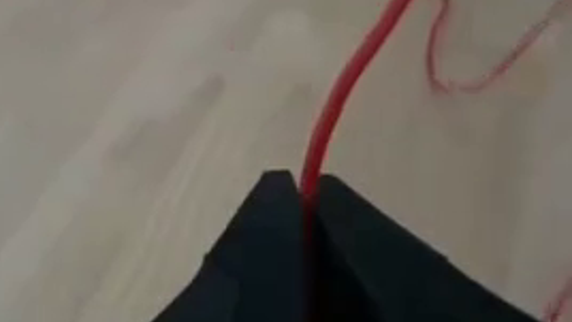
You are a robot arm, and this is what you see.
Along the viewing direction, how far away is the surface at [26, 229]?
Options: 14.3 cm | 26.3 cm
26.3 cm
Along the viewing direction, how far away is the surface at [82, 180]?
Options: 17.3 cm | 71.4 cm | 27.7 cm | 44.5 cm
27.7 cm
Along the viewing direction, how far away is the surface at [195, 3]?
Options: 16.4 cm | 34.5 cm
34.5 cm
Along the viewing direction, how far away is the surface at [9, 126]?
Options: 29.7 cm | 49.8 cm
29.7 cm
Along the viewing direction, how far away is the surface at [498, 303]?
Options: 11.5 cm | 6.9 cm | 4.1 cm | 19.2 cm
6.9 cm
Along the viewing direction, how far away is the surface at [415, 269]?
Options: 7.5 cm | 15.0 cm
7.5 cm
